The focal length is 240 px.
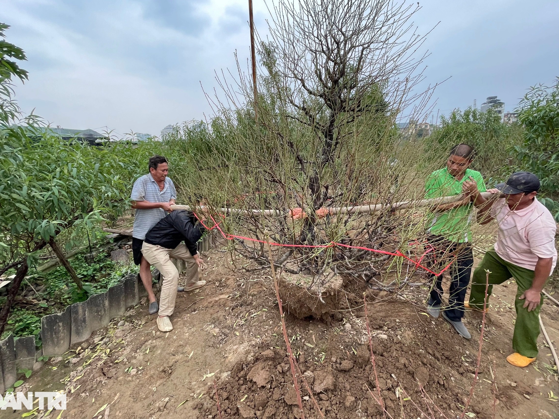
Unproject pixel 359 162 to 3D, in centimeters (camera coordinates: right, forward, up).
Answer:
(66, 194, 39)

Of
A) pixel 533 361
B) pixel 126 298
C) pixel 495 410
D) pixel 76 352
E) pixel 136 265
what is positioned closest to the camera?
pixel 495 410

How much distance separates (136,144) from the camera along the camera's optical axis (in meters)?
4.64

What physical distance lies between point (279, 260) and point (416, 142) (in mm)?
1534

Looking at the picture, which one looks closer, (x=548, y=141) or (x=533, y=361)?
(x=533, y=361)

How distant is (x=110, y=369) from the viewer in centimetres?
204

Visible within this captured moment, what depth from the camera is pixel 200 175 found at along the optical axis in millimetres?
3057

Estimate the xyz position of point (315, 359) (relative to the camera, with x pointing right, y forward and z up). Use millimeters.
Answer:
(283, 1875, -1165)

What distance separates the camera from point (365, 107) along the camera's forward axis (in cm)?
210

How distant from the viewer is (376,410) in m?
1.50

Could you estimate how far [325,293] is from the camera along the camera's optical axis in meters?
1.95

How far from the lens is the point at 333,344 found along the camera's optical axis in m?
1.97

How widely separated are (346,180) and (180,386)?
1.94m

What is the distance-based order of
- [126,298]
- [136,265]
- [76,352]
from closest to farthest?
1. [76,352]
2. [126,298]
3. [136,265]

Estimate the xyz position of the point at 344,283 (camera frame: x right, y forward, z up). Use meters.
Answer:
(0.60, 2.19, -0.68)

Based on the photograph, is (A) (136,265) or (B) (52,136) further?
(A) (136,265)

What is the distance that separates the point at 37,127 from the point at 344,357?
10.2 ft

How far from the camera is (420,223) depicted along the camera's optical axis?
4.96 ft

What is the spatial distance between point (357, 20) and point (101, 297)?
3528mm

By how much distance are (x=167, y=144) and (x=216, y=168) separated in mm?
4565

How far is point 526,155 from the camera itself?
325 centimetres

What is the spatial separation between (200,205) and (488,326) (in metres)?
3.01
